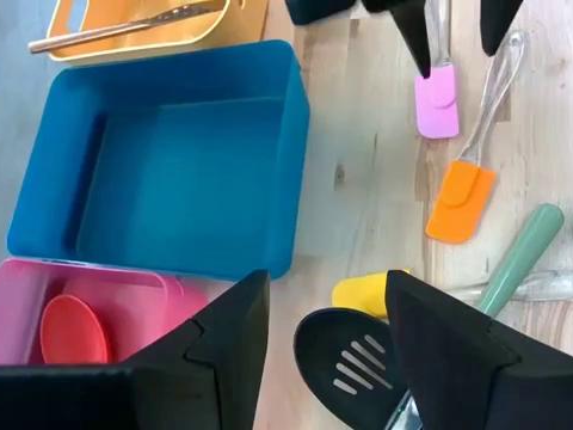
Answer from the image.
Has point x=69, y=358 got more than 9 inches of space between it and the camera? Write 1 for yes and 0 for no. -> 1
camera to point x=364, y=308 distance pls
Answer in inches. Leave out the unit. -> 11.0
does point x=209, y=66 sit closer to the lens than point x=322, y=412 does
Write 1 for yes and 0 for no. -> 0
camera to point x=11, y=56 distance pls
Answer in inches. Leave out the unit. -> 82.6
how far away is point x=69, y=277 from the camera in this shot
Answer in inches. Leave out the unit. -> 15.1
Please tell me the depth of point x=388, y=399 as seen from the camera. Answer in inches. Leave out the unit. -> 9.9
